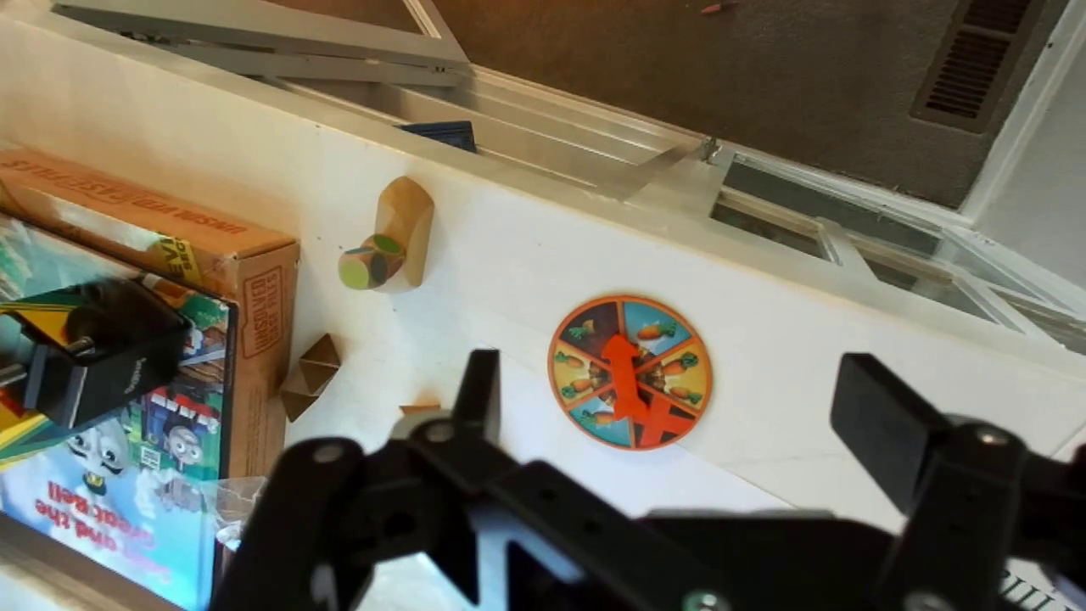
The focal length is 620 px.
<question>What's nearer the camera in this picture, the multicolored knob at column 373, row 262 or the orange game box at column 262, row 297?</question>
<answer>the multicolored knob</answer>
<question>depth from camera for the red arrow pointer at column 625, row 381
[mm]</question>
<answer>about 357 mm</answer>
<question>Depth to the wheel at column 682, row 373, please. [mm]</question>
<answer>about 351 mm</answer>
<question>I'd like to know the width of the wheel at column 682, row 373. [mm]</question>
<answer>about 95 mm</answer>
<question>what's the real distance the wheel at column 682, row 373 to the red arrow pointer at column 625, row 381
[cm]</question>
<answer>about 3.2 cm</answer>
